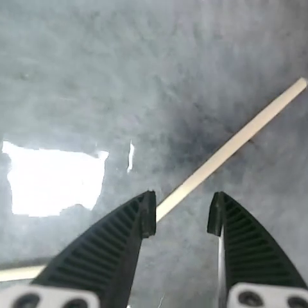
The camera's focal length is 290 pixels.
which of pixel (16,246) and pixel (176,118) does the camera see from farther away
Tell me briefly.
For pixel (16,246) versus pixel (176,118), the deeper object is pixel (16,246).

Pick the farther one: pixel (93,236) or the pale wooden chopstick near (236,145). Use a full sentence.
Between pixel (93,236) and the pale wooden chopstick near (236,145), the object deeper in the scene is the pale wooden chopstick near (236,145).

Pixel (208,259) — depth in mm? No need to be exact. Tell me briefly.
Pixel (208,259) is at a depth of 158 millimeters.

From this vantage point, how far off is pixel (186,108) in mm? No need to be exact. Tell me briefly.
Along the camera's viewing axis, pixel (186,108) is 139 millimeters out.

what is distance of pixel (189,253) to the camera
Measure in mm. No need to be exact. Tell me briefly.
Measured from the camera, pixel (189,253) is 158 millimeters away.

What's the depth to pixel (285,142) in mm? No need to be exact. Tell me briefly.
Pixel (285,142) lies at roughly 138 millimeters from the camera.

